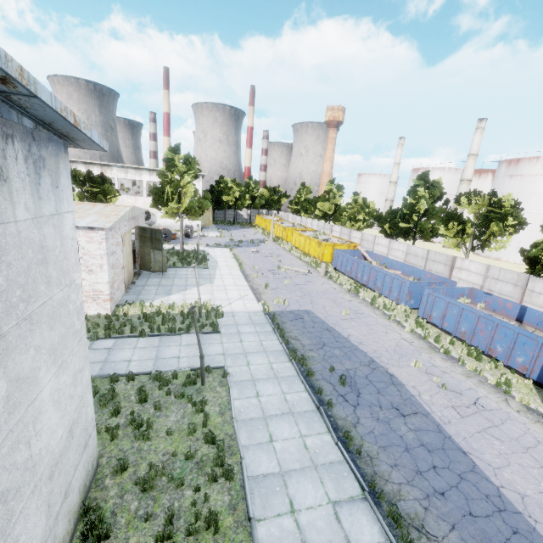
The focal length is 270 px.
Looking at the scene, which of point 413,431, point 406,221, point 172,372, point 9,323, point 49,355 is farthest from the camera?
point 406,221

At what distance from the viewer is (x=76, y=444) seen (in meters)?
5.87

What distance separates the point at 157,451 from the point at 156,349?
5.49 m

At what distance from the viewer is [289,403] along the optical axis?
33.2 ft

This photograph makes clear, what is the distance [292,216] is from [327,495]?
6033cm

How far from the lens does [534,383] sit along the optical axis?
12719mm

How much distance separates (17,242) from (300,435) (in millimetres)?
8837

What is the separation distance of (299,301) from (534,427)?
13253 mm

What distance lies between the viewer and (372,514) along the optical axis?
265 inches

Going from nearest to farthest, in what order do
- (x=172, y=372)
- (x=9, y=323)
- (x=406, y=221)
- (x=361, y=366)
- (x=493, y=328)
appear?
1. (x=9, y=323)
2. (x=172, y=372)
3. (x=361, y=366)
4. (x=493, y=328)
5. (x=406, y=221)

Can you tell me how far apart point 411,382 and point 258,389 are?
6.87 meters

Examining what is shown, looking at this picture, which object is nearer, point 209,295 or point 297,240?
point 209,295

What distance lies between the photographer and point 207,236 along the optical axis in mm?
44844

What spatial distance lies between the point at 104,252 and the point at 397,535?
53.5 feet

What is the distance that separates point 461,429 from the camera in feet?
31.7

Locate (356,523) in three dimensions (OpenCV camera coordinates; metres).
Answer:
(2.04, 6.01, 6.49)

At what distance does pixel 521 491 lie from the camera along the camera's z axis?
25.1 ft

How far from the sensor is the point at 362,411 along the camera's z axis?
10047 millimetres

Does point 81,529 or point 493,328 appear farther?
point 493,328

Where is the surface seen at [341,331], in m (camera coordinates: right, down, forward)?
(4.18, 3.57, 16.22)

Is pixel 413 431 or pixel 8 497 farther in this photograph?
pixel 413 431

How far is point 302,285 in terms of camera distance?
24156mm

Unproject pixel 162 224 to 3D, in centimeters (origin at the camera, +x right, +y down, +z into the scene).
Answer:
(-1866, -806, 4647)
